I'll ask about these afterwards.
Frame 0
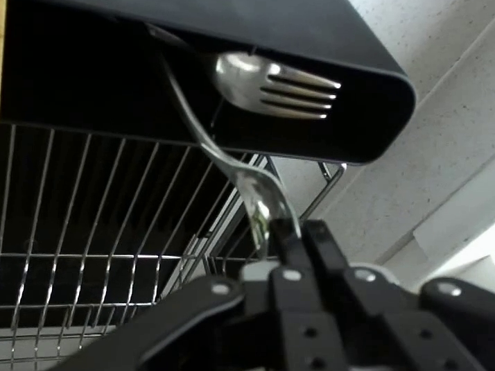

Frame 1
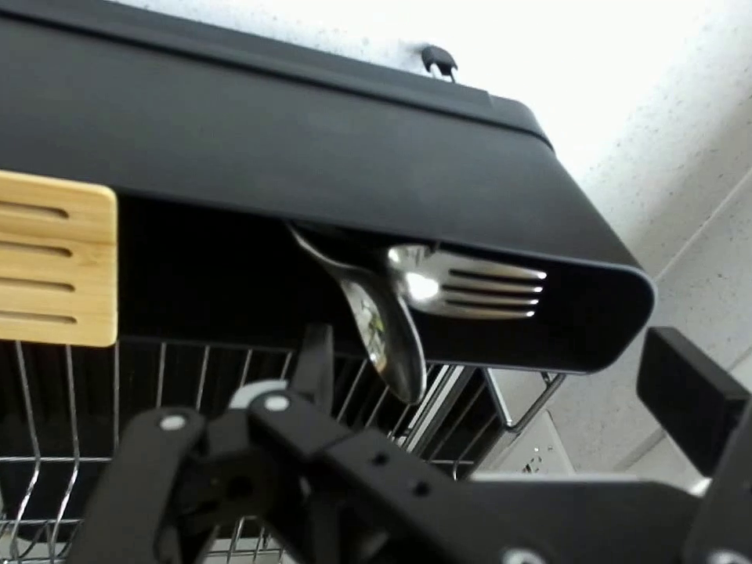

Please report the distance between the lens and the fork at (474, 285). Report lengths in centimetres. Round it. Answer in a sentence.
The fork at (474, 285) has a depth from the camera of 20 cm.
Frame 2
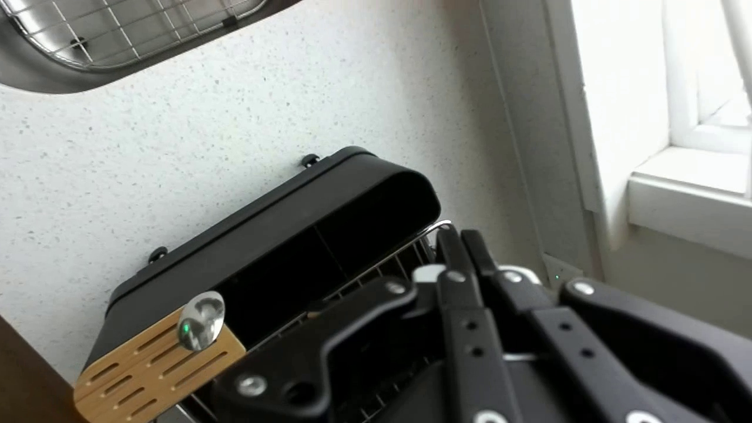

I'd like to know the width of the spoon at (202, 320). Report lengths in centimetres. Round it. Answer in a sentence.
Width-wise, the spoon at (202, 320) comes in at 3 cm.
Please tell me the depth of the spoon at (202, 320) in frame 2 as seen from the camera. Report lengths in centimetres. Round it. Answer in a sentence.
The distance between the lens and the spoon at (202, 320) in frame 2 is 29 cm.
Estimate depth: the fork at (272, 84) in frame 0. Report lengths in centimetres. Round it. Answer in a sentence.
The camera's distance to the fork at (272, 84) in frame 0 comes out to 22 cm.
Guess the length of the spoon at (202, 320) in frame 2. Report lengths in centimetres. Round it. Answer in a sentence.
The longest side of the spoon at (202, 320) in frame 2 is approximately 4 cm.
